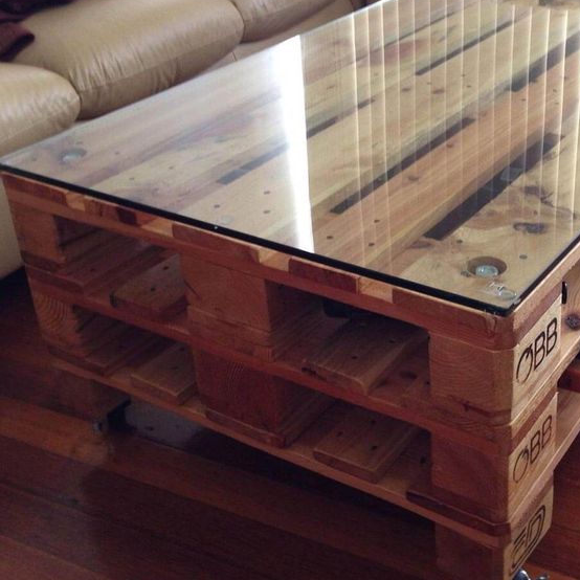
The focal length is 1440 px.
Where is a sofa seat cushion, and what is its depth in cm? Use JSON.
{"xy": [131, 40], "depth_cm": 344.1}
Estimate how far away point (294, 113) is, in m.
2.748
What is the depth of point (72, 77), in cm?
329.9
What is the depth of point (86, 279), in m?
2.670
